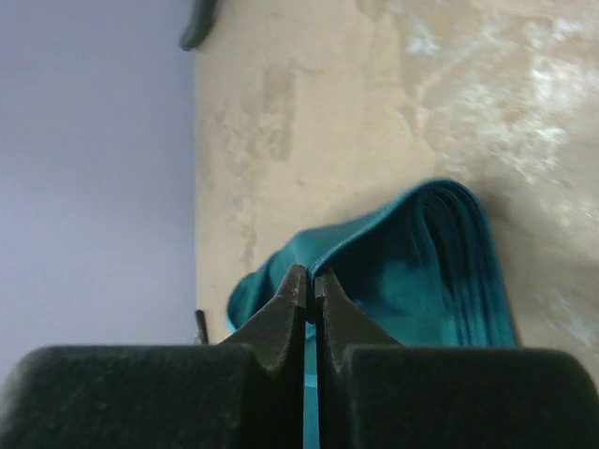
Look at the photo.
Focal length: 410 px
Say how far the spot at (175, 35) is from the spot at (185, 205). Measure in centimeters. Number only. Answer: 27.9
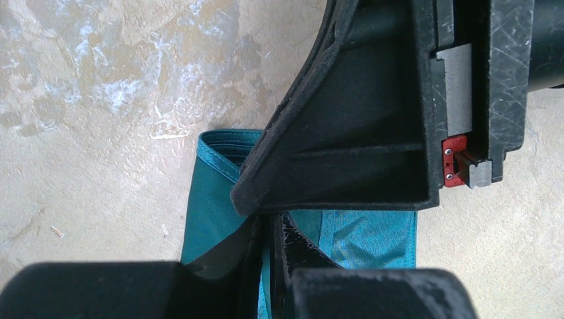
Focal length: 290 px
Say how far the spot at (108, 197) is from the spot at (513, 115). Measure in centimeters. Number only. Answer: 21.3
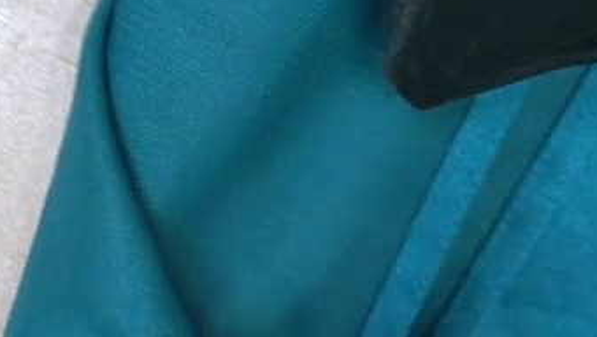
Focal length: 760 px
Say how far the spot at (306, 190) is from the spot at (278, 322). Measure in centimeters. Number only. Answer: 2.8
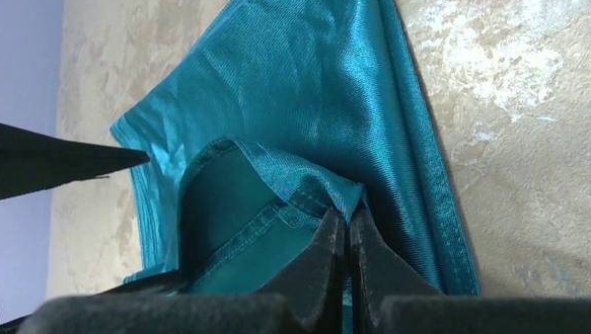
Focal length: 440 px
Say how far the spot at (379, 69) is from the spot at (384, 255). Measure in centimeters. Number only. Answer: 7.0
